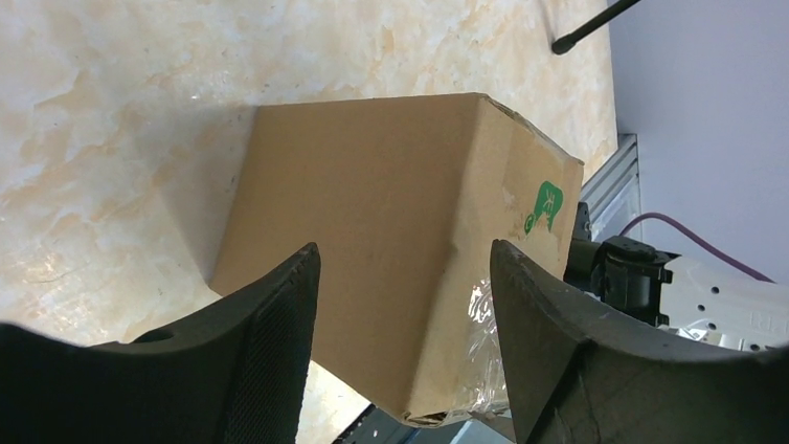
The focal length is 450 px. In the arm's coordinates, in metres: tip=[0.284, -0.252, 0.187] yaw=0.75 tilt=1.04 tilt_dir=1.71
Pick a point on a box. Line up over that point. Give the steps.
Box: pixel (397, 214)
Going straight down, the gripper lands at: (207, 206)
Error right in the picture ≈ 0.013 m
Error up in the picture ≈ 0.010 m
Picture right, in the arm's axes = (cos(yaw), sin(yaw)) = (cos(0.75), sin(0.75)) = (0.732, 0.682)
Picture up, in the arm's axes = (-sin(yaw), cos(yaw)) = (-0.682, 0.732)
Move = error right × picture right + error up × picture up = 0.013 × (0.732, 0.682) + 0.010 × (-0.682, 0.732) = (0.003, 0.016) m
Target = tip + move = (0.284, -0.252) + (0.003, 0.016) = (0.287, -0.236) m
Distance to move = √(0.003² + 0.016²) = 0.016 m
Already lined up (within 0.02 m)? 0.016 < 0.02, so yes
